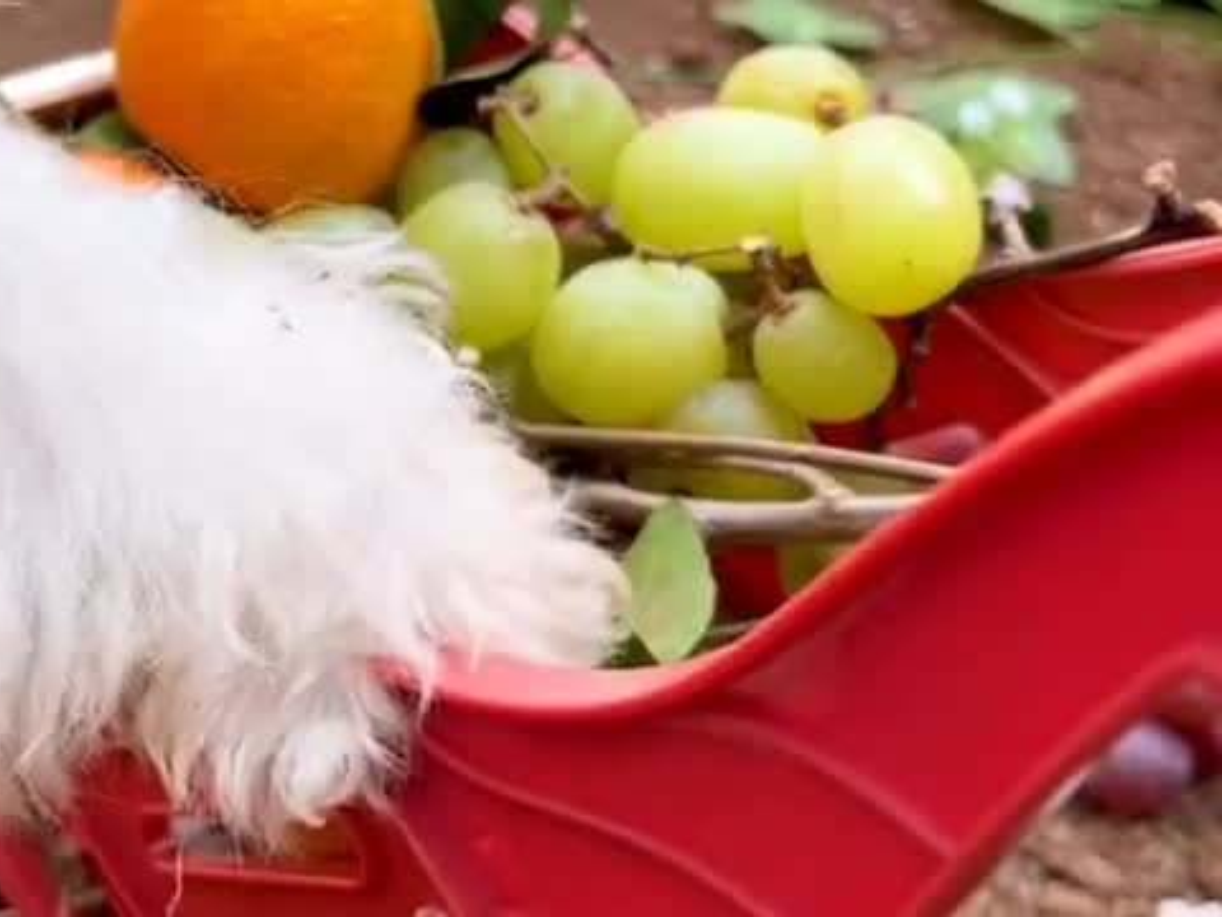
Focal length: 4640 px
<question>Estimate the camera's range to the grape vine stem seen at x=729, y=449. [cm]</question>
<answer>55.9 cm.</answer>
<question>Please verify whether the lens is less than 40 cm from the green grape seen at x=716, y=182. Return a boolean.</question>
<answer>False</answer>
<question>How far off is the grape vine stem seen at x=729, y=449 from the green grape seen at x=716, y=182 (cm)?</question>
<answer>3.4 cm.</answer>
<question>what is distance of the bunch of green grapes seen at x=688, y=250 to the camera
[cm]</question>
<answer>57.0 cm.</answer>
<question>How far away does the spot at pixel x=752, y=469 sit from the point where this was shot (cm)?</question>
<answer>56.4 cm.</answer>
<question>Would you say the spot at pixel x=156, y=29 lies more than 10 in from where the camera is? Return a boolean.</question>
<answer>True</answer>
